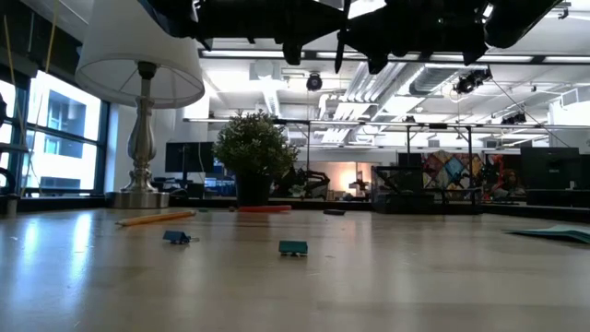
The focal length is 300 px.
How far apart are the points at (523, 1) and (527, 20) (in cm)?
2.6
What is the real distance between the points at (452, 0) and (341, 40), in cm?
17.6
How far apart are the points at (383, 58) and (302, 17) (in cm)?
15.9
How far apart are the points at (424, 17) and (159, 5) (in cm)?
34.2
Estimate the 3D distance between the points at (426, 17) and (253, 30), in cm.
22.8
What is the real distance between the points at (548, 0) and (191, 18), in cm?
49.0
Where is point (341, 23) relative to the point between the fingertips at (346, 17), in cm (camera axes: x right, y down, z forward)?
-0.6, 0.8, 0.1
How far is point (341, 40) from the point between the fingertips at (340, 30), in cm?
1.5
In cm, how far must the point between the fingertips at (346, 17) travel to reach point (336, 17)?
1.6
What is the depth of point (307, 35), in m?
0.440
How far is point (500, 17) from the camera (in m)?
0.419
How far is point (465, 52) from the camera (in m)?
0.467
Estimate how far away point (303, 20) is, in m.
0.412
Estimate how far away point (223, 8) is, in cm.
42.1
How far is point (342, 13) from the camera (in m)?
0.425
